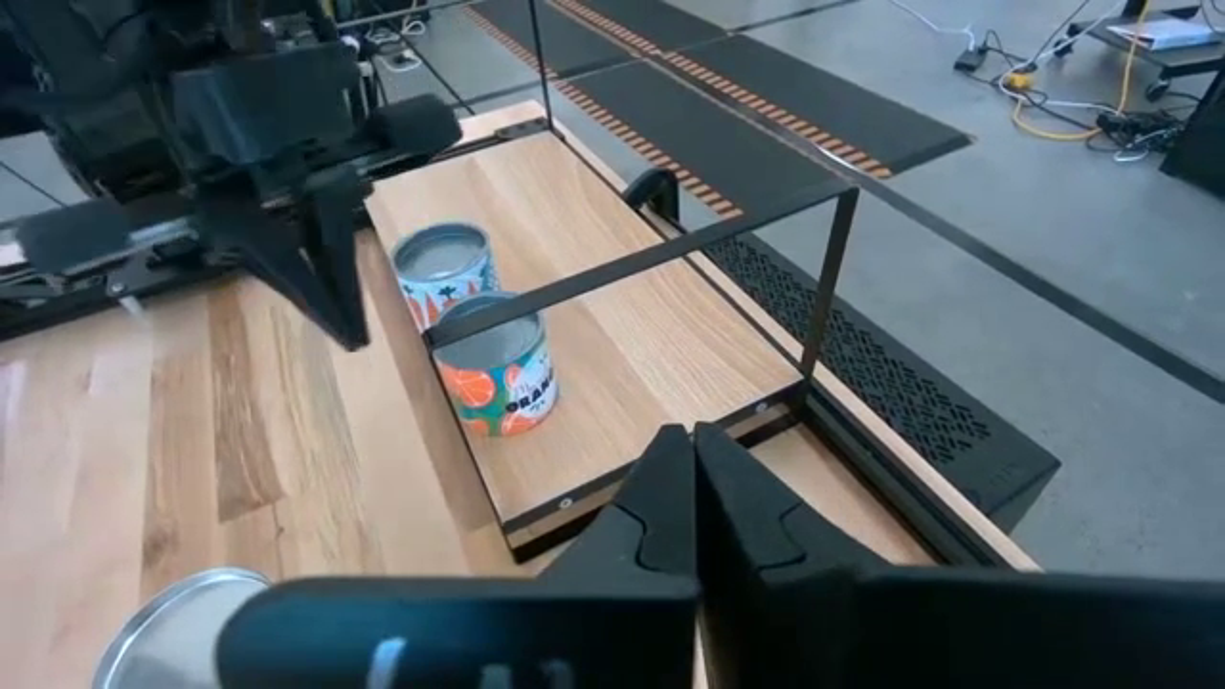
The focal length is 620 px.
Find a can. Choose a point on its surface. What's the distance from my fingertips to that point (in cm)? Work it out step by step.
Where the fingertips would meet: pixel (681, 455), depth ≈ 10.9 cm
Can: pixel (441, 257), depth ≈ 40.3 cm
Ahead = object depth - fingertip depth = 40.3 - 10.9 = 29.4 cm
Right of the fingertips ≈ -12.7 cm
Down from the fingertips ≈ -7.8 cm
Distance = √(ahead² + right² + down²) = √(29.4² + (-12.7)² + (-7.8)²) = 33.0 cm
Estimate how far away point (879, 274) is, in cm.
184.2
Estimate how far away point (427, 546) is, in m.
0.366
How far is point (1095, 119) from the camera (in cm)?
248.6
